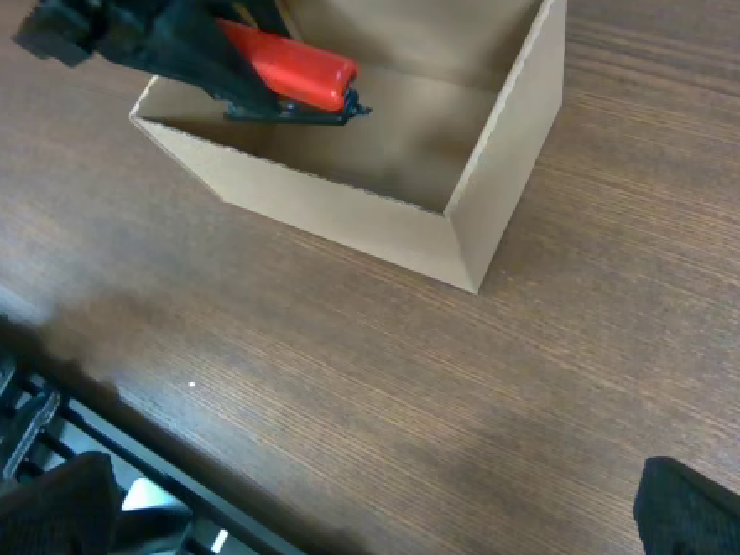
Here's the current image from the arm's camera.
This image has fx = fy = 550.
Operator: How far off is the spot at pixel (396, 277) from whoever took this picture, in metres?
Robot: around 0.332 metres
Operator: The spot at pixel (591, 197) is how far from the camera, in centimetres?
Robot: around 31.0 centimetres
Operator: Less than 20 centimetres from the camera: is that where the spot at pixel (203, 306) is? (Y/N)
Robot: N
